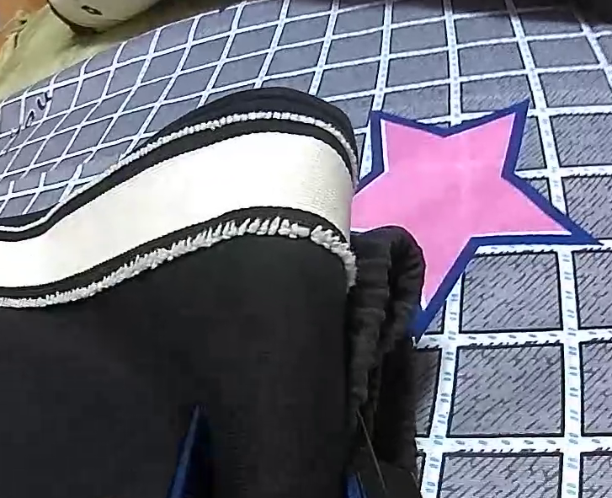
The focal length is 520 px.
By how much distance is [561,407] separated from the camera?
0.142m

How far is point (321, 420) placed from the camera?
0.104 m

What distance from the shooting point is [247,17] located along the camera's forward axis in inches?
15.81

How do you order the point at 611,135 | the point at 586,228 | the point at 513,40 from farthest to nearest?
the point at 513,40 → the point at 611,135 → the point at 586,228

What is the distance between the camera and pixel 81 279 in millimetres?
164

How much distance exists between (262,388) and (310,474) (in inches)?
0.88

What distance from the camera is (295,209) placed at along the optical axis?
136 mm

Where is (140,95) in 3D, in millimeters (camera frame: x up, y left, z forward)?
(126, 132, 395)

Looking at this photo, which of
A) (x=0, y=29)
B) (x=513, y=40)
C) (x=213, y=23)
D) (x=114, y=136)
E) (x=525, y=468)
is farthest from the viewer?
(x=0, y=29)

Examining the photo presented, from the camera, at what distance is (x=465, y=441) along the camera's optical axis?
0.147m

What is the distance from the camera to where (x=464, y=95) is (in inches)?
10.04

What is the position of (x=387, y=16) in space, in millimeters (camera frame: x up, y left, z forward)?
(164, -59, 340)

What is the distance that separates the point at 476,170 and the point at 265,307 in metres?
0.137

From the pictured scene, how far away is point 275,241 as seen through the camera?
130 millimetres

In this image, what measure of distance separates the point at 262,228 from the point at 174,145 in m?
0.058

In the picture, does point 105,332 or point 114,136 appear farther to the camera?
point 114,136

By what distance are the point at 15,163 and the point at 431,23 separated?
36.8cm

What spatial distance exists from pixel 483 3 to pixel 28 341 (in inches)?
13.07

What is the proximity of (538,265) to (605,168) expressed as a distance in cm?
6.1

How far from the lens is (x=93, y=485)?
121 mm

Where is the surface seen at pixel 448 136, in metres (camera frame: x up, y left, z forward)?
(0.054, -0.068, 0.238)

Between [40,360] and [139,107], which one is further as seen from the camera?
[139,107]

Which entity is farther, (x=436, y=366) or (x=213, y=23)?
(x=213, y=23)
